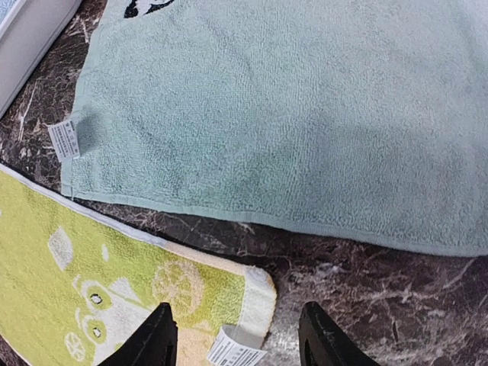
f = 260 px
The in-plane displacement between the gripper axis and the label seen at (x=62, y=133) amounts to 13.0 cm left and 5.1 cm up.
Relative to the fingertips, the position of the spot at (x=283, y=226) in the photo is higher.
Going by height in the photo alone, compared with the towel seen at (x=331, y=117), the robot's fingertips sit lower.
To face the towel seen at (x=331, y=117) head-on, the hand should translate 5.6 cm right and 6.0 cm up.
